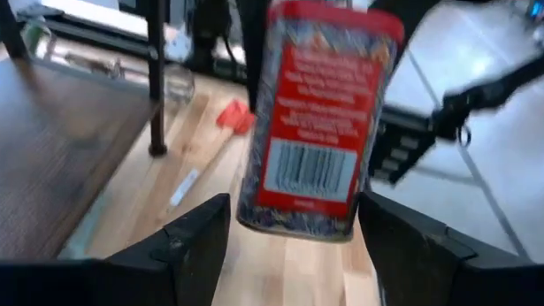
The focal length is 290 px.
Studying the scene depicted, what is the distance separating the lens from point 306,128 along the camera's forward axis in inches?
3.87

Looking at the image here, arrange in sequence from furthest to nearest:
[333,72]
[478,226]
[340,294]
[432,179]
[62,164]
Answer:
[432,179] > [478,226] > [340,294] > [62,164] > [333,72]

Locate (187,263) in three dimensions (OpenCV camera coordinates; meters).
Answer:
(-0.018, 0.024, 0.061)

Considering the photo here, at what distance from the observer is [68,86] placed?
358 millimetres

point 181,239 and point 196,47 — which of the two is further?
point 196,47

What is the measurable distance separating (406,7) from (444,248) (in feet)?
0.360

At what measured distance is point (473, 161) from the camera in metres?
2.008

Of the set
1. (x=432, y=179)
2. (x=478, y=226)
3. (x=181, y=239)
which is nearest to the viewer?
(x=181, y=239)

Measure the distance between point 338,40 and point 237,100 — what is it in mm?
535

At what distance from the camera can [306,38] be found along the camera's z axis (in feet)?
0.299

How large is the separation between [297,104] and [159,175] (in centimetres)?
38.8

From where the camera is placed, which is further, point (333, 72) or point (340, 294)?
point (340, 294)

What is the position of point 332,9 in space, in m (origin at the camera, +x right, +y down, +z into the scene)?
(0.019, -0.045, 0.089)

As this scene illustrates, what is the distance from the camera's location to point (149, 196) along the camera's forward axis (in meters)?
0.409

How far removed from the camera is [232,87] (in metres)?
0.644

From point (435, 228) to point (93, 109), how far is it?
381 mm

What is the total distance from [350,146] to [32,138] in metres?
0.340

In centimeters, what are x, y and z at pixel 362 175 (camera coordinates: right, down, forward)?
(3.3, 0.8, 10.4)

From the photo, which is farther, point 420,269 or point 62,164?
point 62,164

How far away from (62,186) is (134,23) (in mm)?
555

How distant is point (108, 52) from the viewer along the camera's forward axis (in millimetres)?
604

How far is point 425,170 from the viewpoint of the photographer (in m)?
1.832

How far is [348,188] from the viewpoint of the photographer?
10.3 cm
